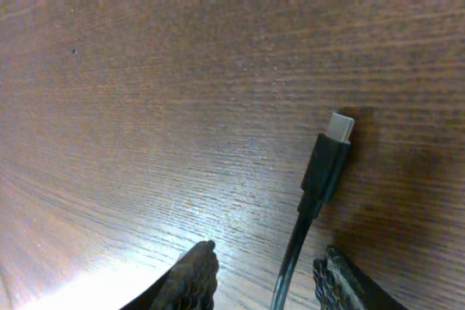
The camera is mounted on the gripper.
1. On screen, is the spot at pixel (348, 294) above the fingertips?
No.
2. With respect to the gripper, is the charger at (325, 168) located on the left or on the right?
Right.
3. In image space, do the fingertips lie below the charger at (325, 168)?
Yes.
